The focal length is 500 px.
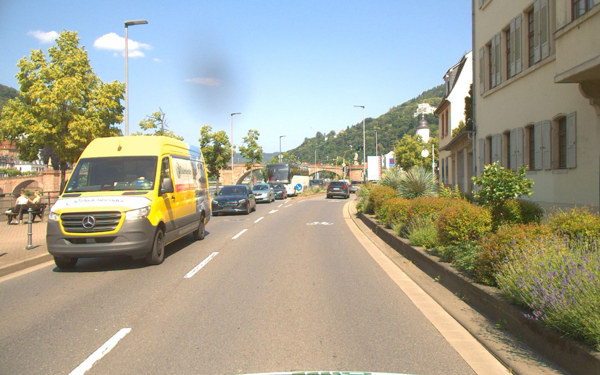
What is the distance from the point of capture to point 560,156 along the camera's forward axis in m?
15.3

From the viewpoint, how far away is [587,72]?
11.5 meters

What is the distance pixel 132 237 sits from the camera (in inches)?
362

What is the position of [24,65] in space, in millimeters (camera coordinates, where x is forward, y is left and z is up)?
(21093, 11709, 4723)

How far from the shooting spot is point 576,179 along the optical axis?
45.8 ft

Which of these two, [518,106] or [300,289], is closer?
[300,289]

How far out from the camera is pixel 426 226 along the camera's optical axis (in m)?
9.60

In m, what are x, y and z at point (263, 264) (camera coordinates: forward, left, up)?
(9.56, 0.79, -1.45)

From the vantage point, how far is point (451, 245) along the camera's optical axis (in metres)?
7.83

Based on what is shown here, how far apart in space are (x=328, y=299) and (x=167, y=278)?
320cm

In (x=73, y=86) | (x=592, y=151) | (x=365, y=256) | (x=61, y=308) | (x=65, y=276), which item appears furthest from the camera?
(x=73, y=86)

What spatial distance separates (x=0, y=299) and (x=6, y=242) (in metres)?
7.66

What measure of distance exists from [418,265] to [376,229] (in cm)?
549

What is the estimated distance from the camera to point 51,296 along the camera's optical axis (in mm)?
7369

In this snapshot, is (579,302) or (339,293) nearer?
(579,302)

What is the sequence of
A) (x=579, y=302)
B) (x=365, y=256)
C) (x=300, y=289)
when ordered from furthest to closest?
1. (x=365, y=256)
2. (x=300, y=289)
3. (x=579, y=302)

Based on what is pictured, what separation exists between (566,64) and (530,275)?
971 centimetres

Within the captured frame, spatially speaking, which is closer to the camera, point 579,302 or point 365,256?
point 579,302

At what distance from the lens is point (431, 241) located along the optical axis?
9.45 m

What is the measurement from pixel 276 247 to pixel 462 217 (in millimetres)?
5325

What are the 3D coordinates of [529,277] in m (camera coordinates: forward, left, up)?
(4.76, -2.12, -0.83)

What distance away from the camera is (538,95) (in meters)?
16.4

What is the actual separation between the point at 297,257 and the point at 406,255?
219cm
